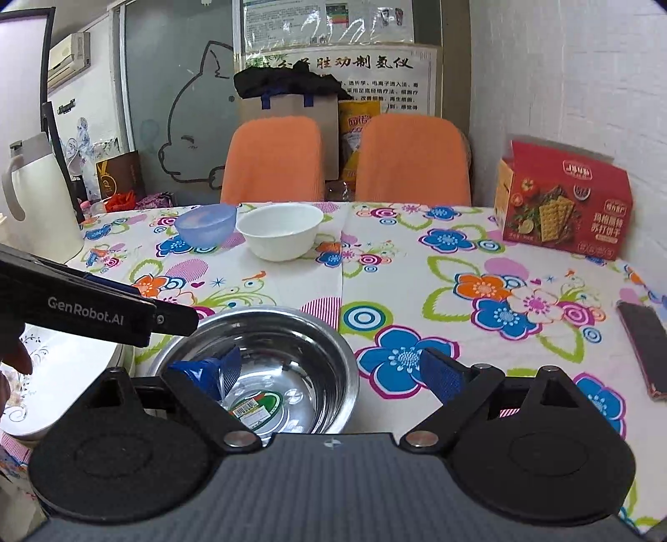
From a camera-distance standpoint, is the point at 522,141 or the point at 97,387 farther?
the point at 522,141

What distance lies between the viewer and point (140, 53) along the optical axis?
1178mm

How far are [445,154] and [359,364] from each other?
87.4 centimetres

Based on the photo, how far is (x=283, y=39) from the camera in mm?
1122

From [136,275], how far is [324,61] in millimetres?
1266

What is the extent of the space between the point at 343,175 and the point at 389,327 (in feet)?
3.632

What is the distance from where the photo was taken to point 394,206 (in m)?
0.561

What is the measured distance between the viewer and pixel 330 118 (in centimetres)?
114.6

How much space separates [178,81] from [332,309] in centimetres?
167.2

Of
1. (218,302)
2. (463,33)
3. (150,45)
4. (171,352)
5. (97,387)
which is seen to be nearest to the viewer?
(97,387)

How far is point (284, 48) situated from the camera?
1.145 metres

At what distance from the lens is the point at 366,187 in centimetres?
95.7

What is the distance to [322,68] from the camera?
118.9 cm

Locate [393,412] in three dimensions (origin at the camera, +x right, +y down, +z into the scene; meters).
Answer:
(0.042, 0.100, 0.207)

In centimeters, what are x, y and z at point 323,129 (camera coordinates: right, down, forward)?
(-4.6, -58.3, 116.7)

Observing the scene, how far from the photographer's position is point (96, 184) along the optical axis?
1643 millimetres

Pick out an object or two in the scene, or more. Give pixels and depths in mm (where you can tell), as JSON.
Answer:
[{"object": "white jug", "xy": [38, 200]}, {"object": "red cracker box", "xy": [563, 200], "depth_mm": 362}, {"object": "white plate", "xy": [54, 375]}, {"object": "blue translucent bowl", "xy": [206, 223]}, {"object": "white bowl", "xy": [279, 232]}, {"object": "dark flat pack", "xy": [642, 346]}]

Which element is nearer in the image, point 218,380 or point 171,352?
point 218,380
